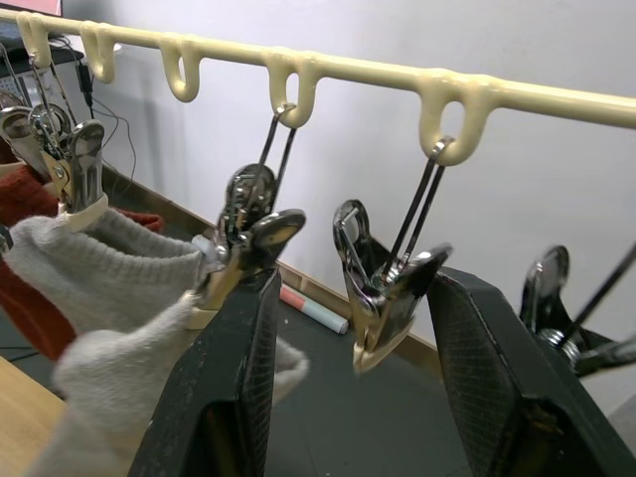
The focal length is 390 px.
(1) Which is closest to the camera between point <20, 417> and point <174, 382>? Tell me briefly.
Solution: point <174, 382>
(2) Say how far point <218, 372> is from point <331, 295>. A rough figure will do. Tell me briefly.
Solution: ~96 cm
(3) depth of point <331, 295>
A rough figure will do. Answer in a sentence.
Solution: Point <331, 295> sits about 101 cm away.
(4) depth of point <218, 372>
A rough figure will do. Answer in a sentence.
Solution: Its depth is about 6 cm.
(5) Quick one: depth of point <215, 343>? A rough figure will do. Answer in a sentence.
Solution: I'd estimate 7 cm.
